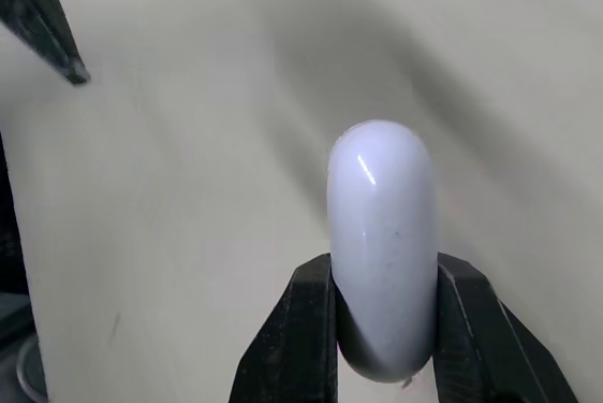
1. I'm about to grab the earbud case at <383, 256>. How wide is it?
19 millimetres
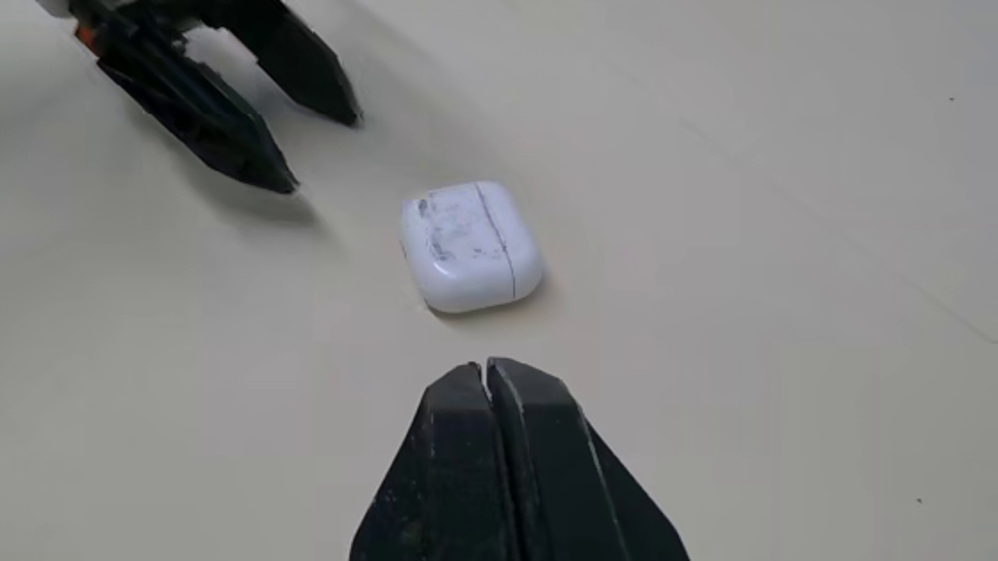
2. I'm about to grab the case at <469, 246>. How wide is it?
44 millimetres
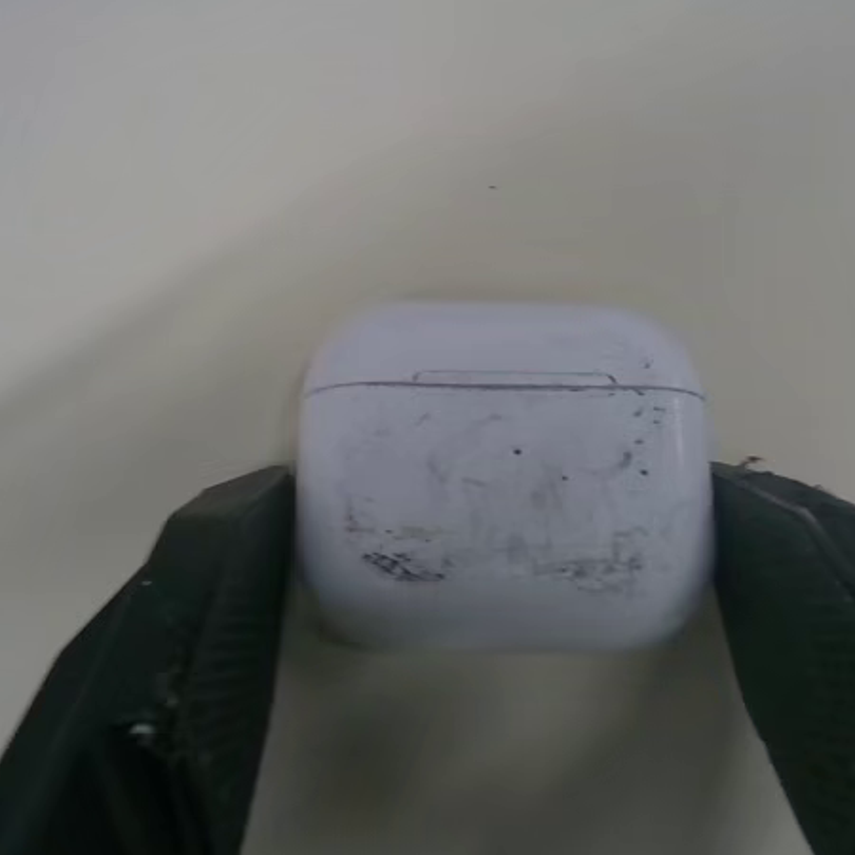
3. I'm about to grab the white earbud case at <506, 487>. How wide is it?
48 millimetres
